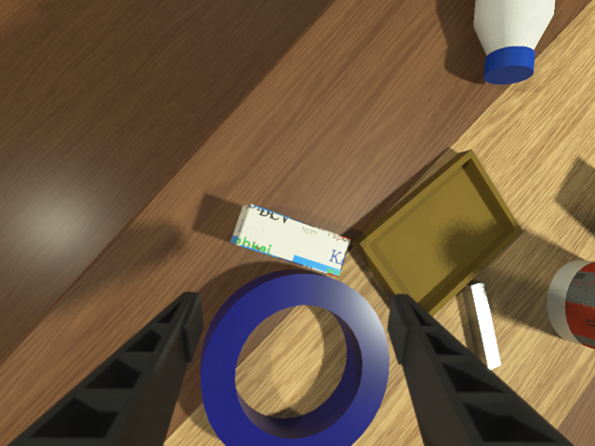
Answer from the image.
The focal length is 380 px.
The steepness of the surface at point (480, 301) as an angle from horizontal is 1 deg.
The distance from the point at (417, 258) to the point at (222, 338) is 14.1 cm.
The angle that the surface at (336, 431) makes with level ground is 0 deg.
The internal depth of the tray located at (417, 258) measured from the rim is 0.9 cm.
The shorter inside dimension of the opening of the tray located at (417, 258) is 6.3 cm.
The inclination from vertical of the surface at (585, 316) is 0 deg.
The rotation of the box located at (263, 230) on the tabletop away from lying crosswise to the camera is 18 deg.
